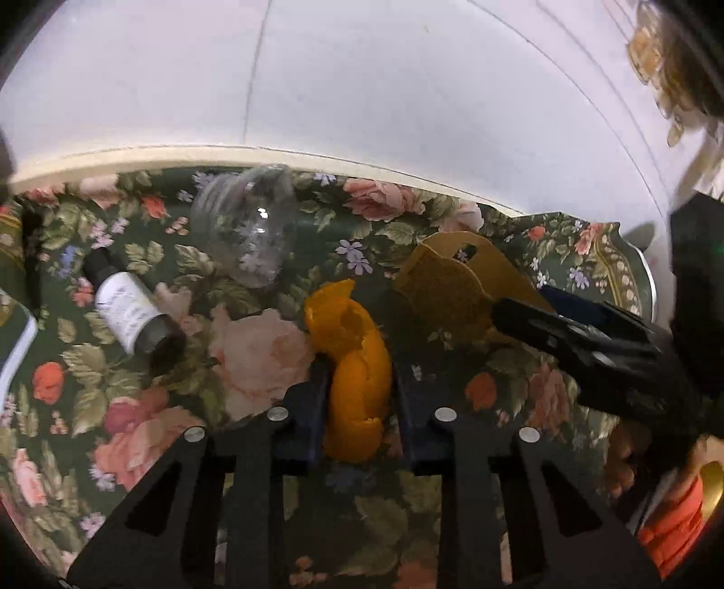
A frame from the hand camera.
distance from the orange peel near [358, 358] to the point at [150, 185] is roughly 157mm
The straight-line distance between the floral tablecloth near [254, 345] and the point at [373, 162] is 128mm.
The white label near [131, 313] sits 88mm from the camera.
